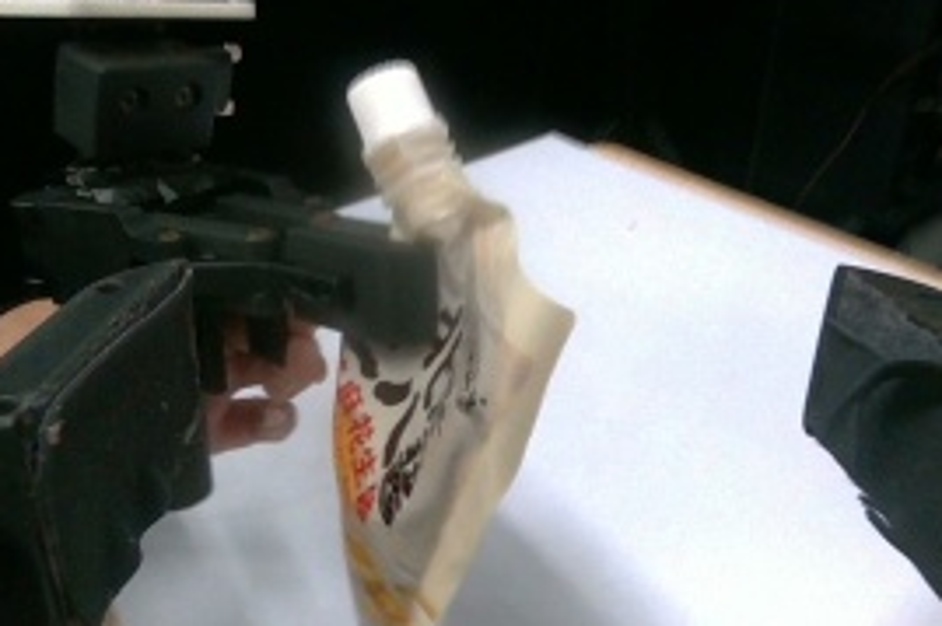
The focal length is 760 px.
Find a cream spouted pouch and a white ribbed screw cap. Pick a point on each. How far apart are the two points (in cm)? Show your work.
Cream spouted pouch: pixel (439, 400), depth: about 15.4 cm
White ribbed screw cap: pixel (393, 110), depth: about 16.2 cm
Difference in the image plane: about 6.1 cm
Depth difference = 16.2 - 15.4 = 0.8 cm
Distance = sqrt(difference in the image plane^2 + depth difference^2) = sqrt(6.1^2 + 0.8^2) = 6.2 cm
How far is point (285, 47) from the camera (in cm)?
105.2
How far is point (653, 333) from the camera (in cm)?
46.3
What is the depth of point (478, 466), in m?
0.137
